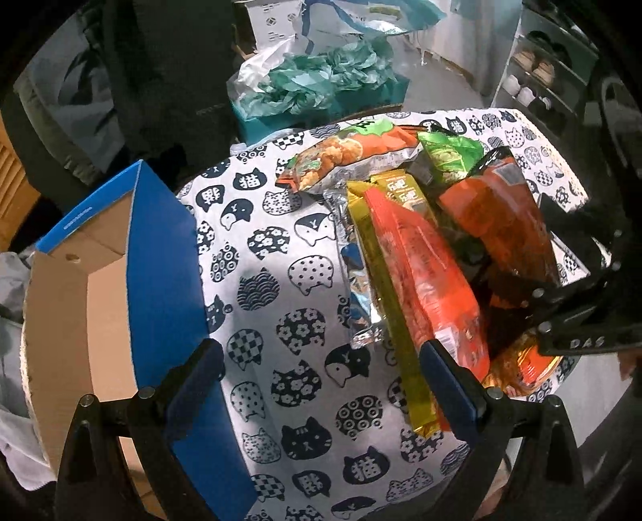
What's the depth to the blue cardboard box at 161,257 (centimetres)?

around 16 cm

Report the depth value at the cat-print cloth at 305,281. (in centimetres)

around 22 cm

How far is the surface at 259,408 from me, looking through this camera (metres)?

around 0.18 m

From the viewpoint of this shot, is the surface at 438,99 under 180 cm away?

yes

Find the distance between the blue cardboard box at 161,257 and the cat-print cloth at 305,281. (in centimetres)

around 13 cm

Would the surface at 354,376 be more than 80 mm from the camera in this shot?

yes

